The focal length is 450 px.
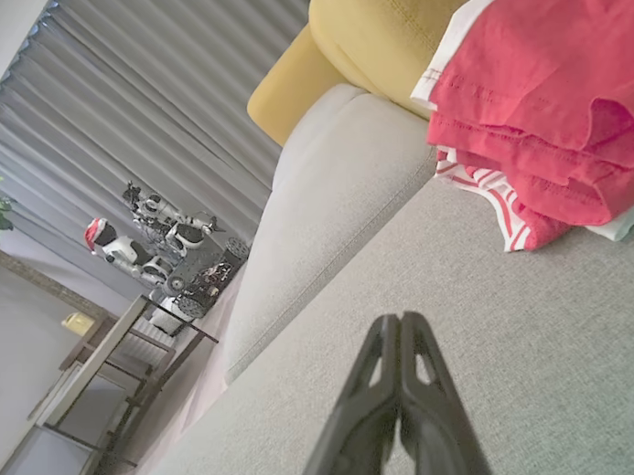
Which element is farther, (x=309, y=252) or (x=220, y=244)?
(x=220, y=244)

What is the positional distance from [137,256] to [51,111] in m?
1.228

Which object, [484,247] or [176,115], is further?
[176,115]

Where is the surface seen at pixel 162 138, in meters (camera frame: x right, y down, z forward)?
(-1.185, -0.761, 3.890)

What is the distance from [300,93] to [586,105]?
281.9cm

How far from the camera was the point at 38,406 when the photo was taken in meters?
2.794

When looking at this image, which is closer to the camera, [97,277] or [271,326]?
[271,326]

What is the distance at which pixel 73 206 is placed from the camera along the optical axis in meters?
4.073

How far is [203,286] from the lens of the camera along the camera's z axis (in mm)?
3546

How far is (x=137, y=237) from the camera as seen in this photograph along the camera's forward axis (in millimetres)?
3983

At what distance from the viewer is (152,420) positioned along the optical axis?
256.0 centimetres

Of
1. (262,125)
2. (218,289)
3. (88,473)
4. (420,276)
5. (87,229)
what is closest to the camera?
(420,276)

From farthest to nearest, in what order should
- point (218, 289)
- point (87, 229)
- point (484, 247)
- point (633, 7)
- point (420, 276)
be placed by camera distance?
point (87, 229), point (218, 289), point (420, 276), point (484, 247), point (633, 7)

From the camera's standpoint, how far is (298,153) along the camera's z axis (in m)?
1.772

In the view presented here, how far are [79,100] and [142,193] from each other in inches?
33.39

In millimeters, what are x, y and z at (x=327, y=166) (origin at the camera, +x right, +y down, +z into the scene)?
(27, -152, 1011)

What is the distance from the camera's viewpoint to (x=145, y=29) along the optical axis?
3.651 m

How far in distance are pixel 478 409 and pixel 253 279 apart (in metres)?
0.728

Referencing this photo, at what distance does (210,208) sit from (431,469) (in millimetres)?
4100

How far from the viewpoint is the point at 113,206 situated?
13.345 feet

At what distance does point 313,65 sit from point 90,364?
1.985m

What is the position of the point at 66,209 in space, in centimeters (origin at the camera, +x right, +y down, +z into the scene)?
(-201.6, -20.8, 408.5)

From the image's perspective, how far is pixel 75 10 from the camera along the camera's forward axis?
363.6 centimetres
